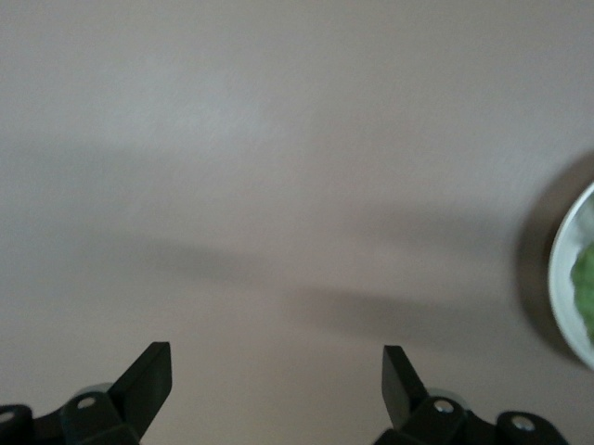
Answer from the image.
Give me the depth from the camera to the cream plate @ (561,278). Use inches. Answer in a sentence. Seen from the camera, the cream plate @ (561,278) lies at a depth of 10.9 in.
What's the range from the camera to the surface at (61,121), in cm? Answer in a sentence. The surface at (61,121) appears at a camera distance of 31.3 cm.
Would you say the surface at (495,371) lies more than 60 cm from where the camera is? No
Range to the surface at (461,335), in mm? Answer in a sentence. The depth of the surface at (461,335) is 308 mm.
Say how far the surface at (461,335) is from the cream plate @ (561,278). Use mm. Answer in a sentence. The actual distance between the surface at (461,335) and the cream plate @ (561,278) is close to 89 mm.
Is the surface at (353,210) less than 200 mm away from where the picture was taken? No
